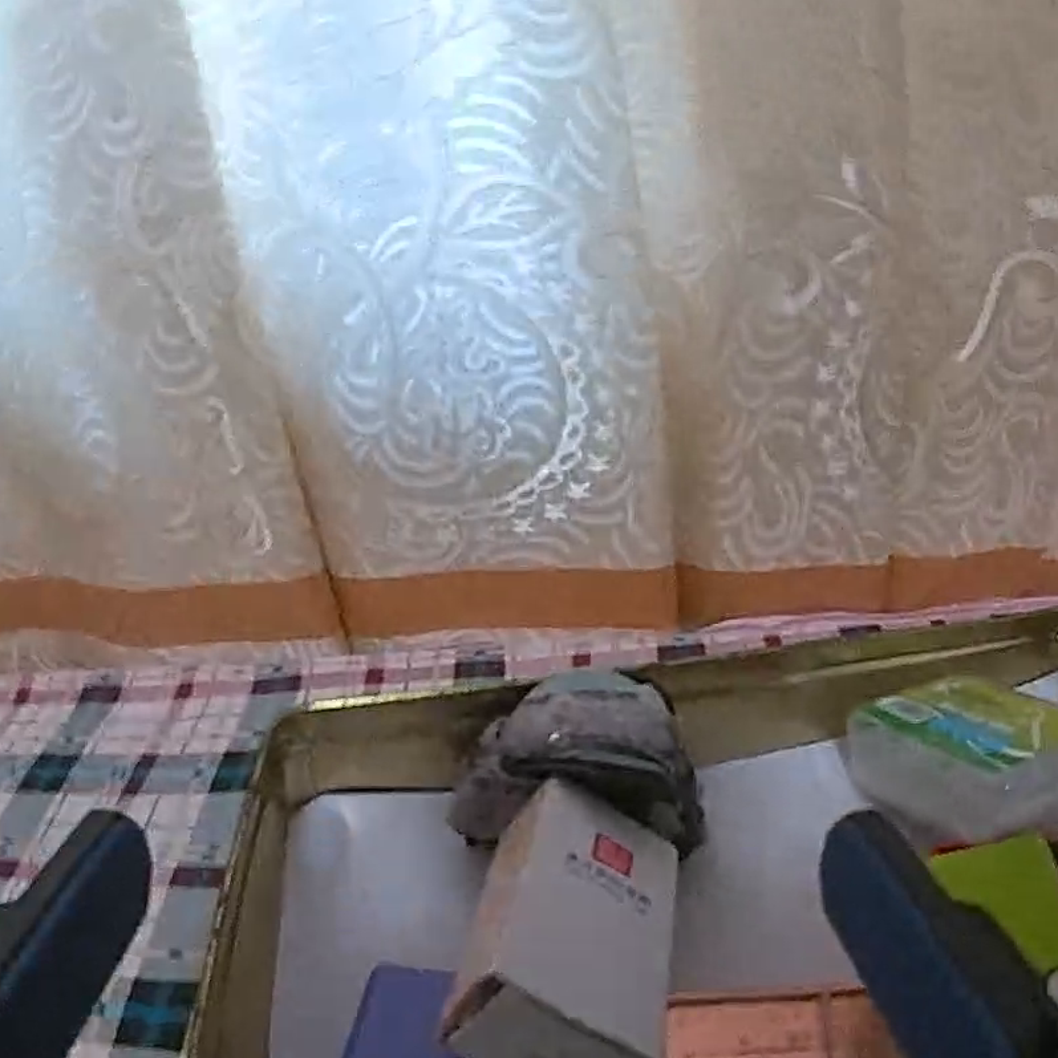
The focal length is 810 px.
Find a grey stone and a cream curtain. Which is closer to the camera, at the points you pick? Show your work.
Grey stone: pixel (587, 755), depth ≈ 19.9 cm
Cream curtain: pixel (375, 211), depth ≈ 26.3 cm
Comparison: 19.9 < 26.3
Closer to the camera: grey stone
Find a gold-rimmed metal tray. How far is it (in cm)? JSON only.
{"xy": [226, 955], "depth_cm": 15.5}
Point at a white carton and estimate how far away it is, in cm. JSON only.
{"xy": [572, 955], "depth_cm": 14.4}
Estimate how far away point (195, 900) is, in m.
0.226
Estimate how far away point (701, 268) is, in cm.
28.4
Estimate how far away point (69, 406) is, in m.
0.300
